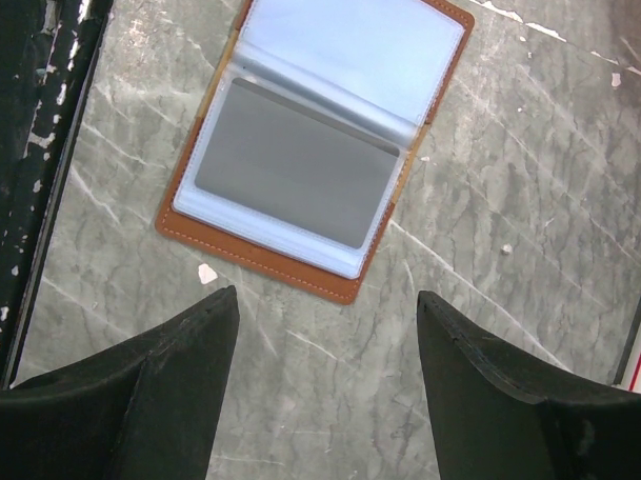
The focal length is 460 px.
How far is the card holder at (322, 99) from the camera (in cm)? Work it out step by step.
Actual size ≈ 10.1 cm
Opposite edges: (214, 80), (411, 160)
Apparent size = √((411 - 214)² + (160 - 80)²) = 213 px
Depth = focal length × actual size / apparent size = 460 × 10.1 / 213 = 21.8 cm
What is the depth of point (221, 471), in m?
0.24
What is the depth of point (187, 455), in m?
0.10
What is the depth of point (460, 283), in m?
0.25
